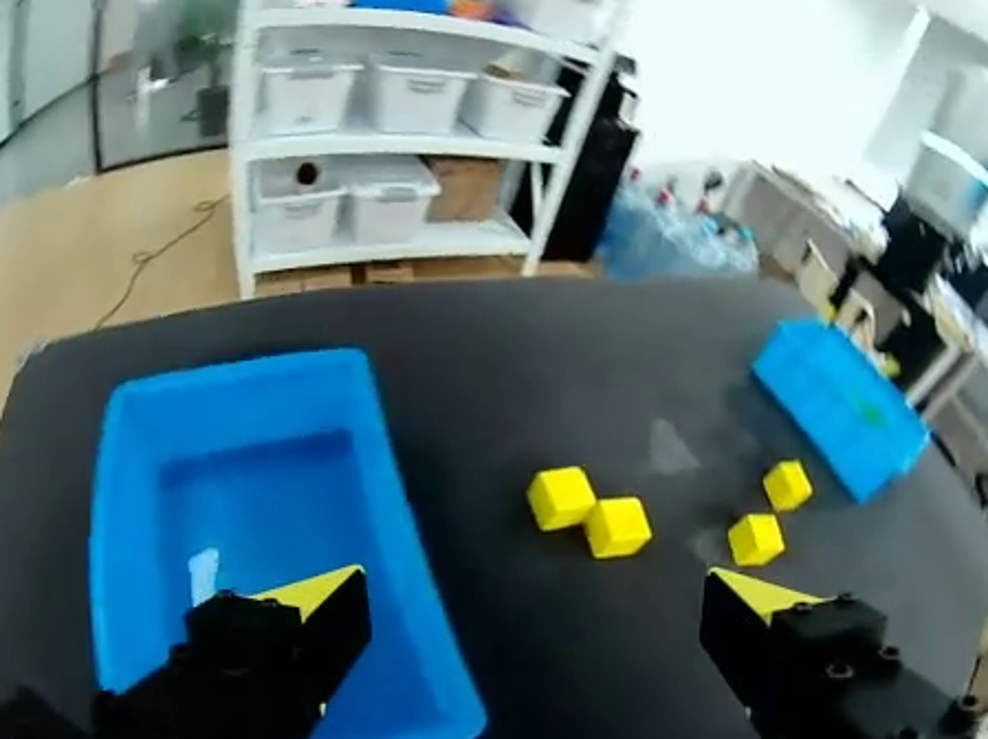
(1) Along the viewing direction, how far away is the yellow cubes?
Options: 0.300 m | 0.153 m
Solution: 0.300 m
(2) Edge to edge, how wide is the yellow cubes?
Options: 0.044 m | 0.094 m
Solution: 0.044 m
